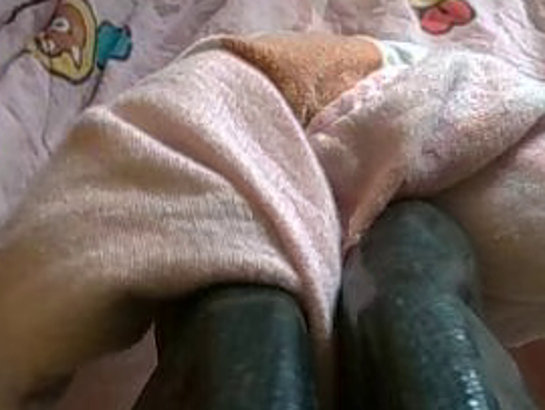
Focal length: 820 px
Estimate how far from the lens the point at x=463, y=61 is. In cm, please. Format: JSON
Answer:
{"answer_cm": 11.0}
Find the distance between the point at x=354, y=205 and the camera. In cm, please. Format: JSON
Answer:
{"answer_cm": 9.3}
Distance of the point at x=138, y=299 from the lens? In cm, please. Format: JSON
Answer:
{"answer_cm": 7.4}
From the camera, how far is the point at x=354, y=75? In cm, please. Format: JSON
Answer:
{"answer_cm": 10.4}
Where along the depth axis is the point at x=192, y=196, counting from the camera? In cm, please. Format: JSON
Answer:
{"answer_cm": 7.9}
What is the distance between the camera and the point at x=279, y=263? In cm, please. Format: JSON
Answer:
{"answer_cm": 7.4}
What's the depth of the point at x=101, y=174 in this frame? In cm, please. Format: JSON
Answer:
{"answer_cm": 8.3}
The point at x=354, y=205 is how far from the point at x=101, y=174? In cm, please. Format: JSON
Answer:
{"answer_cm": 2.9}
